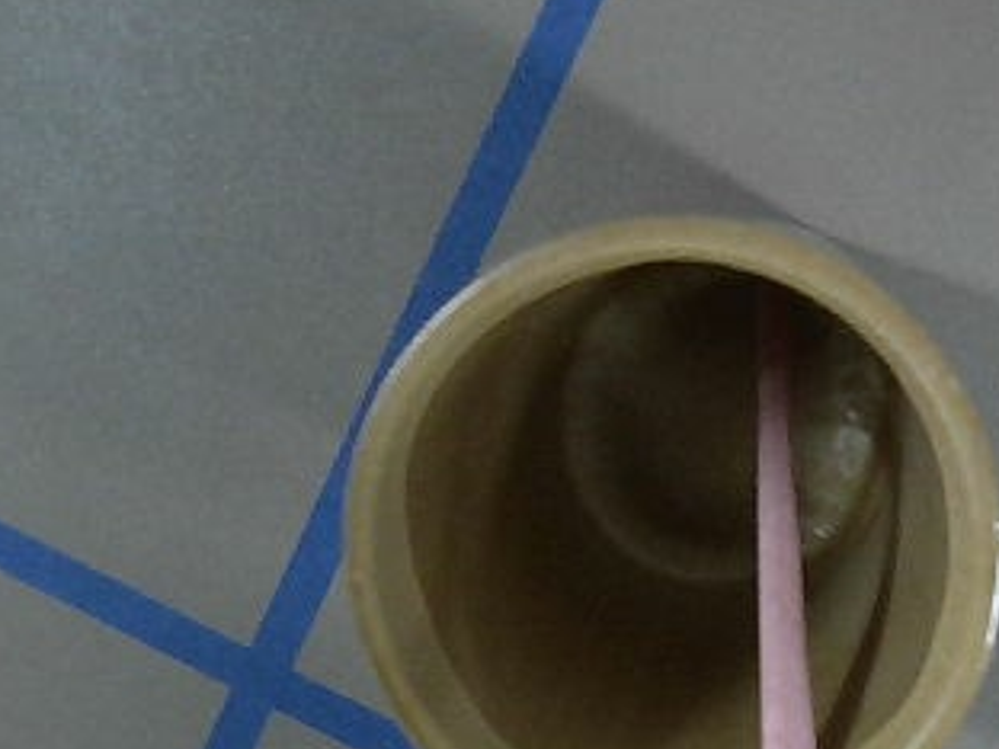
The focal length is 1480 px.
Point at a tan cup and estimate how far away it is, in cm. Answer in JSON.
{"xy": [581, 449], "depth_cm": 28.1}
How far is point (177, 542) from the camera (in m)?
0.315
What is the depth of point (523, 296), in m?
0.177
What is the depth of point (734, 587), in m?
0.282
